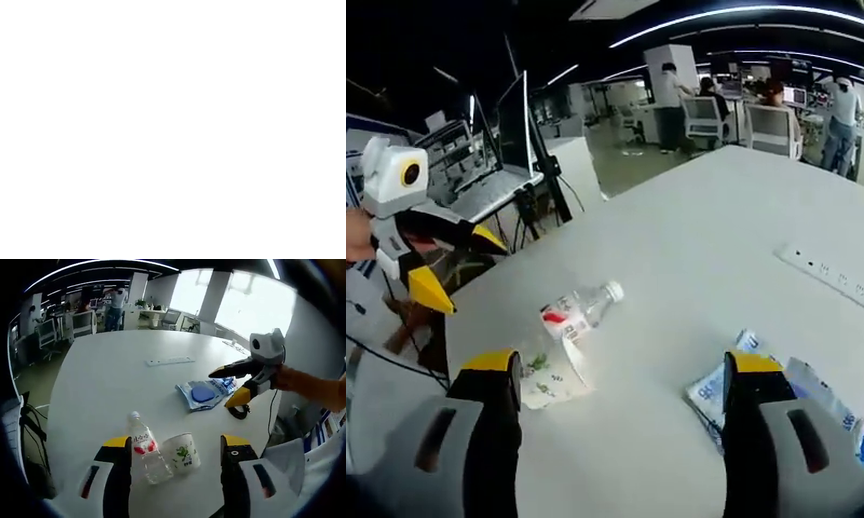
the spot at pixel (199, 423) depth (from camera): 13.4 inches.
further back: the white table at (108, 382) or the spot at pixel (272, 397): The spot at pixel (272, 397).
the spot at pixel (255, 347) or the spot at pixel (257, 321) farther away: The spot at pixel (257, 321).
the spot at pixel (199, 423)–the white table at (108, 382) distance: 13.6 inches.
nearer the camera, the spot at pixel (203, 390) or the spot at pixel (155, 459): The spot at pixel (155, 459).
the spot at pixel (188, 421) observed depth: 13.3 inches.
